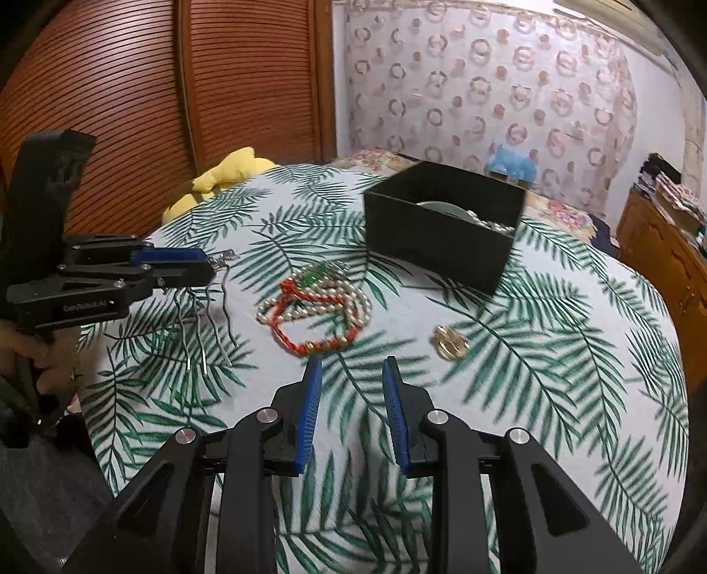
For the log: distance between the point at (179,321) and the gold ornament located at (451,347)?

21.1 centimeters.

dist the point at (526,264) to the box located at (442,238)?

10.9 centimeters.

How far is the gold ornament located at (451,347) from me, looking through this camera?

16.8 centimeters.

